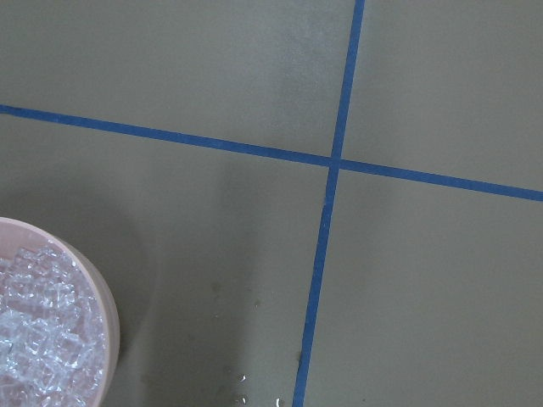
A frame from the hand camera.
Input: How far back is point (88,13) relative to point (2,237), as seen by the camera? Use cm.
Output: By about 8.4 cm.
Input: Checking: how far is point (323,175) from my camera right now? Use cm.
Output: Around 39.8 cm.
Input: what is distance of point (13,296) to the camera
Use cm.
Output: It's 34.4 cm away.
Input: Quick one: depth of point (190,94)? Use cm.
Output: It's 41.0 cm away.
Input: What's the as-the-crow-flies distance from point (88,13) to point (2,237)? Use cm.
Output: The distance is about 25.3 cm.
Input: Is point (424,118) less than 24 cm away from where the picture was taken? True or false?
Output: False
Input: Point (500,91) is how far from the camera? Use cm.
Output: Around 40.9 cm.
